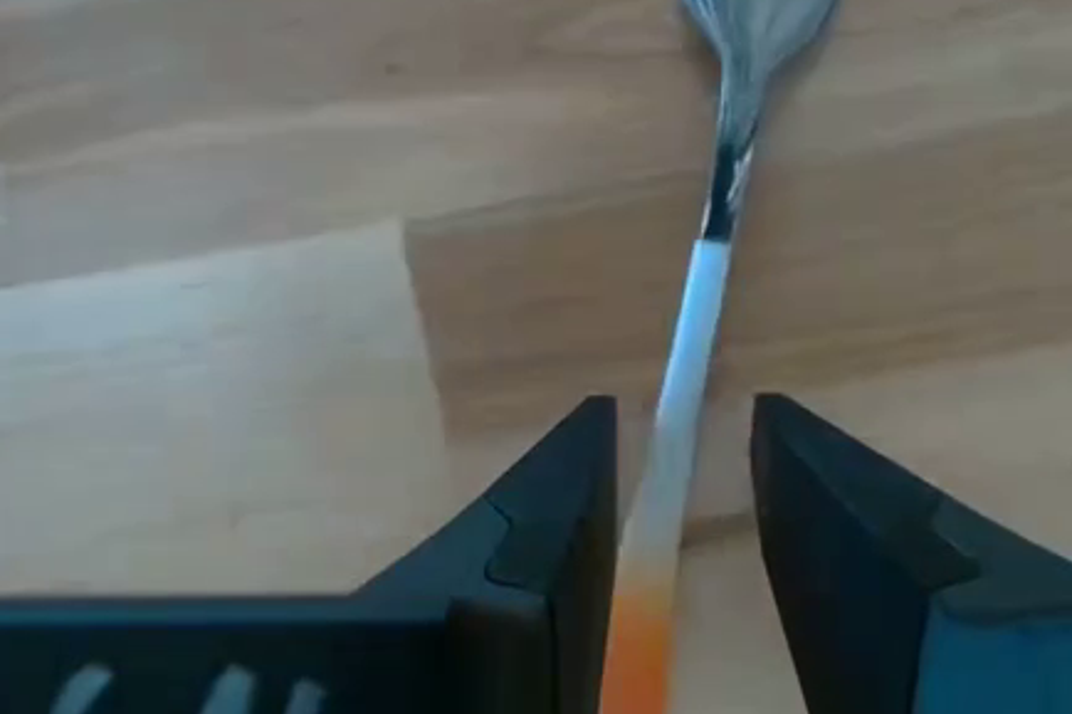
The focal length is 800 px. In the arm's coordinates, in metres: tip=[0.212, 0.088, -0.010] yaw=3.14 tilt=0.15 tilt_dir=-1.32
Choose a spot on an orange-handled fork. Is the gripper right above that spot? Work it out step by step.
Orange-handled fork: pixel (732, 92)
Going straight down, the gripper lands at: (691, 408)
Gap right in the picture ≈ 0.005 m
Gap up in the picture ≈ 0.044 m
Picture right, in the arm's axes = (cos(yaw), sin(yaw)) = (cos(3.14), sin(3.14)) = (-1.000, 0.002)
Picture up, in the arm's axes = (-sin(yaw), cos(yaw)) = (-0.002, -1.000)
Move = gap right * picture right + gap up * picture up = 0.005 * (-1.000, 0.002) + 0.044 * (-0.002, -1.000) = (-0.005, -0.044) m
Goal = tip + move = (0.212, 0.088) + (-0.005, -0.044) = (0.207, 0.044) m
Distance to move = sqrt((-0.005)^2 + (-0.044)^2) = 0.044 m
Lined up (within 0.02 m)? 0.044 >= 0.02, so no
